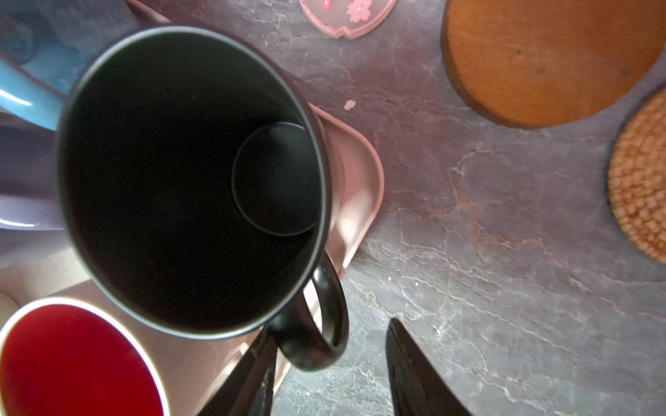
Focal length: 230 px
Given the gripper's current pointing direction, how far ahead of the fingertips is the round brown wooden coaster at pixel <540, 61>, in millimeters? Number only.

85

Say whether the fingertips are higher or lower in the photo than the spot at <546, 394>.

higher

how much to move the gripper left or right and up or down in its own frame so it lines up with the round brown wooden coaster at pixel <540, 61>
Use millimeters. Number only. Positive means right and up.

(114, 96)

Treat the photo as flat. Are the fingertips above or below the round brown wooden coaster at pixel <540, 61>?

below

